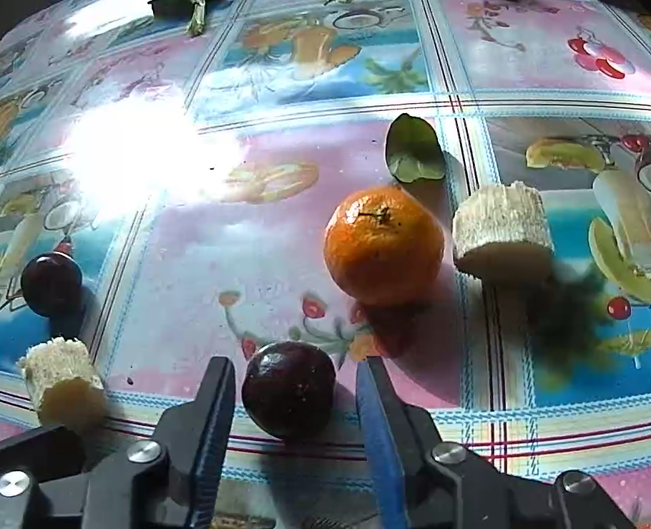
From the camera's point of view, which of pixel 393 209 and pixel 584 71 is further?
pixel 584 71

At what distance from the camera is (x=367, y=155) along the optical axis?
0.604 feet

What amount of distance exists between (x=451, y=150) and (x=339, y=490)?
138 mm

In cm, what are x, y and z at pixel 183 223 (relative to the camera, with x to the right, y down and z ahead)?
(-6.1, -1.8, 18.2)

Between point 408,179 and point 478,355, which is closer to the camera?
point 478,355

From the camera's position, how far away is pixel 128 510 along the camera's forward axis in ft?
0.194

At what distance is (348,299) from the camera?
148 mm

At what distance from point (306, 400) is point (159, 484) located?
1.91 inches

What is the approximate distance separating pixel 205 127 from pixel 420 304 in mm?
149

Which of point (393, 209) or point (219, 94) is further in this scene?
point (219, 94)

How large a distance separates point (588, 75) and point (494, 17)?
0.081m

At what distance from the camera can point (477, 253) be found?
0.400ft

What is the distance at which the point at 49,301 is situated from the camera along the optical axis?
6.11 inches

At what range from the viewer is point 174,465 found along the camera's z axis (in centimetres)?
7.3

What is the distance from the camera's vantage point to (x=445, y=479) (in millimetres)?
73

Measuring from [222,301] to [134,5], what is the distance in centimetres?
41.1

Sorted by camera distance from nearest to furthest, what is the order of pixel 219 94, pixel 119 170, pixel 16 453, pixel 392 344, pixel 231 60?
pixel 16 453, pixel 392 344, pixel 119 170, pixel 219 94, pixel 231 60

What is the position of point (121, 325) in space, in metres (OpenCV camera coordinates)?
(-0.080, 0.024, 0.159)

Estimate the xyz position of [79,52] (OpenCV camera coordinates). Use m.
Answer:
(-0.242, -0.213, 0.352)

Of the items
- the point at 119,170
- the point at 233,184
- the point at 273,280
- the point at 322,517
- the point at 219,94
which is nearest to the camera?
the point at 322,517

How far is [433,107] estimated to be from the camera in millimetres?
195

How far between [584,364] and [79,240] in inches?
8.63

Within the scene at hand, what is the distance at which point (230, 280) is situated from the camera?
0.161m
